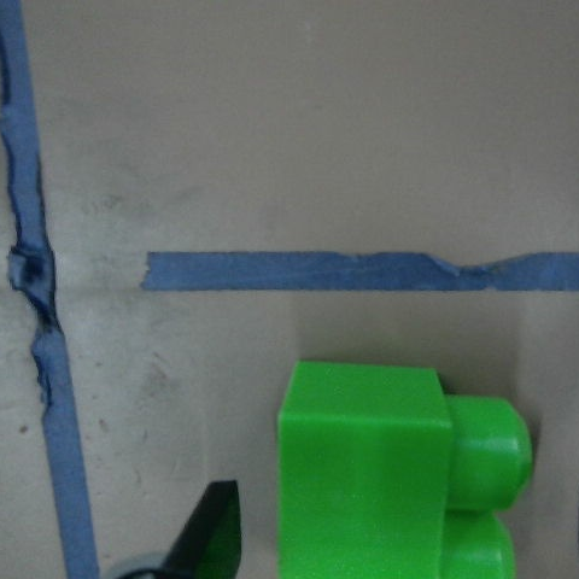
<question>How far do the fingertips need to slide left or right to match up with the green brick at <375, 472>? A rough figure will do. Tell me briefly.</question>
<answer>Just about 1 cm to the left.</answer>
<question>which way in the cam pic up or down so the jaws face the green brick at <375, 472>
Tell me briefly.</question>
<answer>That's a move up.</answer>
